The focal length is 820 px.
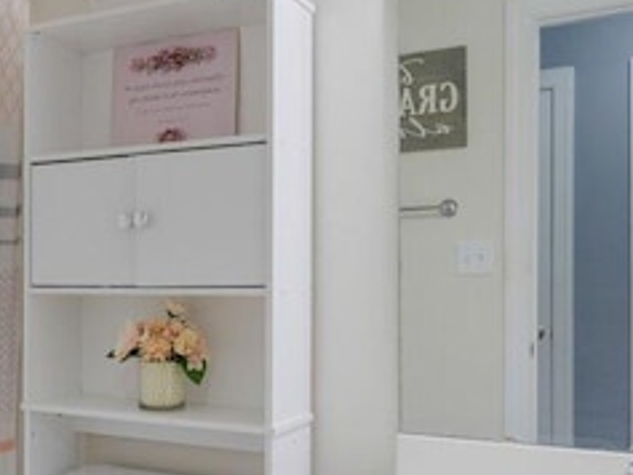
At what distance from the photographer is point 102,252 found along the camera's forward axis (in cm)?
162

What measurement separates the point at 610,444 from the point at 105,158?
106 centimetres

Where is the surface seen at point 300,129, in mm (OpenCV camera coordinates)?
(-40, -207, 1598)

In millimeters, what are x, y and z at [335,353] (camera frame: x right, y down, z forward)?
(29, 230, 1621)

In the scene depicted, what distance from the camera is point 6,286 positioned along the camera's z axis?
6.05ft

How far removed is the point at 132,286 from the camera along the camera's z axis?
62.6 inches

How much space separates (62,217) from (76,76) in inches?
15.0

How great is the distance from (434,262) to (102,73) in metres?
0.88

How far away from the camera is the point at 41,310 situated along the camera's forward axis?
1728 mm

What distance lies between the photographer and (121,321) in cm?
182

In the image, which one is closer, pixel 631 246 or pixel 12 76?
pixel 631 246

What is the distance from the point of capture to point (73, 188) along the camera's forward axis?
5.43 ft

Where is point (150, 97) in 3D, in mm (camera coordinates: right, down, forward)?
(-372, -309, 1783)

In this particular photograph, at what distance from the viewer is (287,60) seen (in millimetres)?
1545

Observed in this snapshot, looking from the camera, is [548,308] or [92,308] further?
[92,308]

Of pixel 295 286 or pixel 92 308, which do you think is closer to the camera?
pixel 295 286

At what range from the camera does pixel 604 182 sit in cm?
149

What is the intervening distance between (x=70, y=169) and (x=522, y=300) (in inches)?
36.2

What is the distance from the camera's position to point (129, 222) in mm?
1592

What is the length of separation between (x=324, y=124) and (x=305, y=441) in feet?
2.06

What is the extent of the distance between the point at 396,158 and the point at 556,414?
0.54 metres
